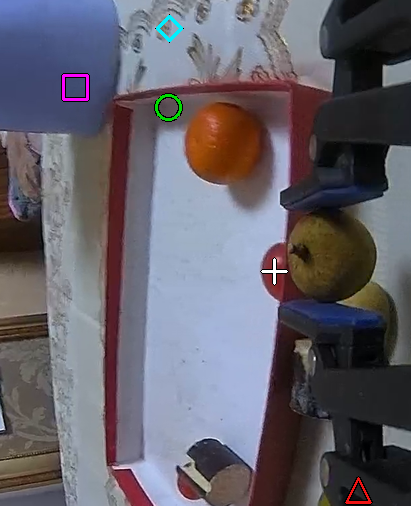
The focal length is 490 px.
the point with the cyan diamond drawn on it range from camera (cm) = 34.5
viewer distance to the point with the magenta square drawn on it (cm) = 43.0
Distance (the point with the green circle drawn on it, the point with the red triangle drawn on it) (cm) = 31.0
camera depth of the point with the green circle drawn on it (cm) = 34.5
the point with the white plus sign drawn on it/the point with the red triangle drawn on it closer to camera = point with the red triangle drawn on it
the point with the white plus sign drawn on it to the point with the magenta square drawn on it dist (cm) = 29.6
